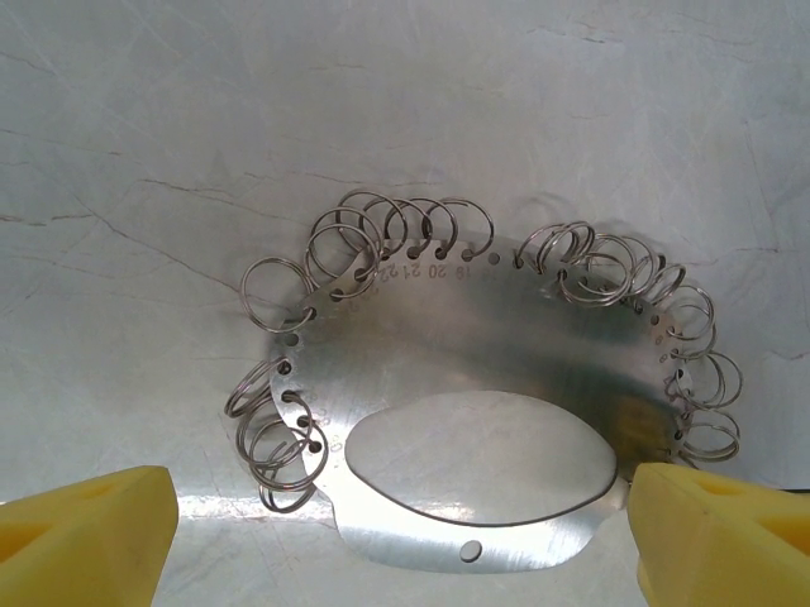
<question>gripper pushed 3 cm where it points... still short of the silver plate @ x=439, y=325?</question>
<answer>Yes</answer>
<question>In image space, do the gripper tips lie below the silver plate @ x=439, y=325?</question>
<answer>Yes</answer>
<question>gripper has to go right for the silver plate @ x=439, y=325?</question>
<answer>Yes</answer>
